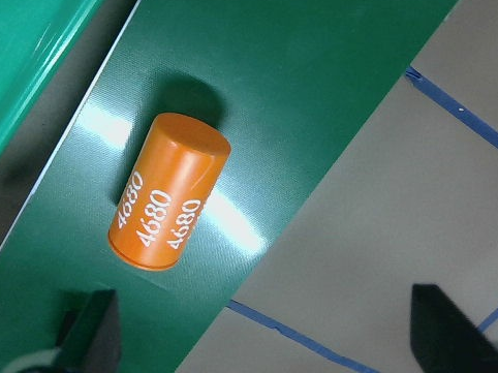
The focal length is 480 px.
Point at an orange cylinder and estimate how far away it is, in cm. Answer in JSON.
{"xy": [184, 155], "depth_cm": 23.8}
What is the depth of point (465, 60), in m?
0.356
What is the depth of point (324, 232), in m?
0.403
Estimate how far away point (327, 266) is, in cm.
41.7
